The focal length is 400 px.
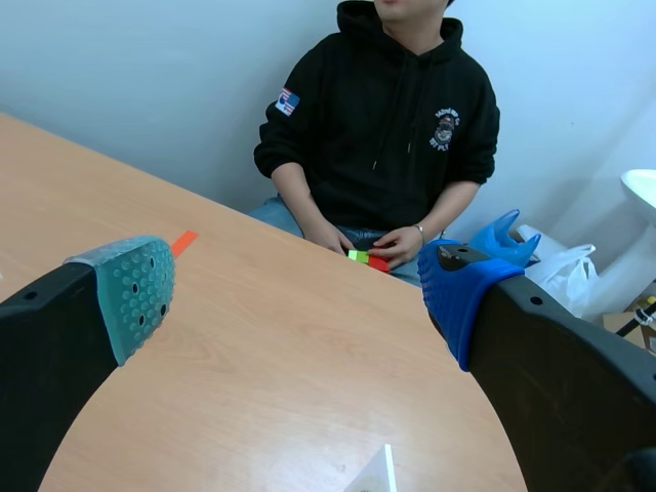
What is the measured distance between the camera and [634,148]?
6.118ft

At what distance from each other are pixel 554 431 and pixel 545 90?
69.04 inches

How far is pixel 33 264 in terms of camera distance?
494 mm

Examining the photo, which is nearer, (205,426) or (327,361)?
(205,426)

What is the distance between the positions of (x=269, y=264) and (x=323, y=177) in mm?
397

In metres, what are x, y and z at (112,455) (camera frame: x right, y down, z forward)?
(-0.208, 0.198, 0.371)

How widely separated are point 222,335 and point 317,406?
14.6cm

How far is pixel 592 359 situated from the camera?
0.215 feet

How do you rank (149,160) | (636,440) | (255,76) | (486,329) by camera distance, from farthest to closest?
1. (149,160)
2. (255,76)
3. (486,329)
4. (636,440)

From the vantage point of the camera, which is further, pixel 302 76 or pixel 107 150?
pixel 107 150

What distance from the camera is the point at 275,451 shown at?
418 millimetres

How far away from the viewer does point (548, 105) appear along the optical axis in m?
1.583

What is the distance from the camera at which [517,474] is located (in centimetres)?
48.2

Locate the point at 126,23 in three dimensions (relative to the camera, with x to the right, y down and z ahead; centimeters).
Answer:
(-46.2, -49.2, 88.0)

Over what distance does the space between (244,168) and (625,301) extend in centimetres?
185.0

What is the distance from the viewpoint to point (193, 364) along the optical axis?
46.3 cm

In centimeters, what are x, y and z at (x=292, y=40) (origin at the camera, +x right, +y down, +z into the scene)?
(-10.2, -49.7, 97.2)

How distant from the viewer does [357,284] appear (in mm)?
652

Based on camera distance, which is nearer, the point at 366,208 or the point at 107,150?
the point at 366,208

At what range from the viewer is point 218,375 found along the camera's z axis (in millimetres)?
462

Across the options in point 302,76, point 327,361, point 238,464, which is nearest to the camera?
point 238,464

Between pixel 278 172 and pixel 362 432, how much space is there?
63.0 cm

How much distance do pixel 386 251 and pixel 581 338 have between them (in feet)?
2.708
